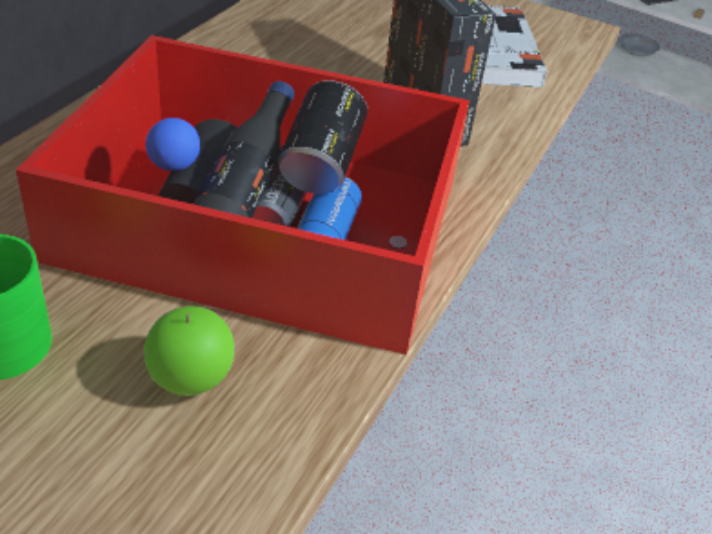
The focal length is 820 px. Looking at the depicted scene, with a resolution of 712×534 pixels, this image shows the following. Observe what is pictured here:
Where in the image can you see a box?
[438,35]

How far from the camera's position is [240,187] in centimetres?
83.3

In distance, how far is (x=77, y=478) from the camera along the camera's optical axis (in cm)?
68.7

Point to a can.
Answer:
(324, 138)

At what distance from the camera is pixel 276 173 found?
921 millimetres

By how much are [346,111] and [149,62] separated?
0.279 m

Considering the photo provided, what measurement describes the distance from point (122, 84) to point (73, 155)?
0.119 metres

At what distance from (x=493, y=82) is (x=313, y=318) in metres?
0.581

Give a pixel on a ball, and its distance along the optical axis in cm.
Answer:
[173,144], 84.1 cm

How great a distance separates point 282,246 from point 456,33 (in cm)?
37.8

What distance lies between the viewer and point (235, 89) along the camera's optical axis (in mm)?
1010

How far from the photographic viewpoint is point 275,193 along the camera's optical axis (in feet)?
2.932

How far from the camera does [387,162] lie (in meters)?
1.026

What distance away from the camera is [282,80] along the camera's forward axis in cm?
98.4

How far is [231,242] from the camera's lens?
0.774 metres

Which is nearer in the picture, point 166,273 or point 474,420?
point 166,273

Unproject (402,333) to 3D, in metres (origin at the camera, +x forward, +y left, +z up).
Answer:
(0.797, -0.044, -0.063)

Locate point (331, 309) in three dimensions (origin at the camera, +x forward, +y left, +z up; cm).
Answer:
(79.9, 2.4, -4.1)
